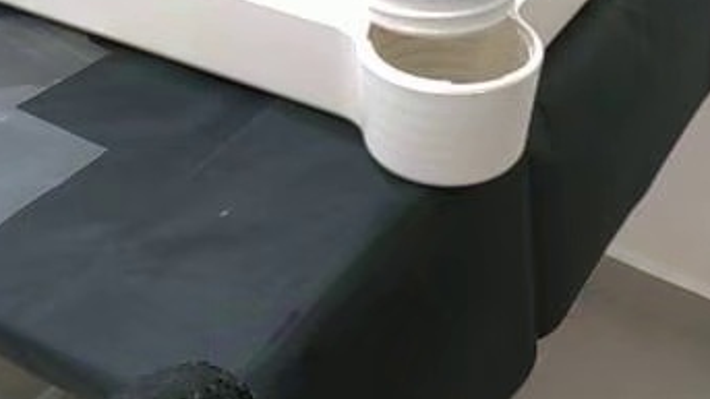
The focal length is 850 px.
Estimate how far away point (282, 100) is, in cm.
29.5
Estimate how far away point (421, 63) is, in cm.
26.4
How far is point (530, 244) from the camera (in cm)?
31.8
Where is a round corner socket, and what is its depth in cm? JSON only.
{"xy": [448, 100], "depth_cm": 24.3}
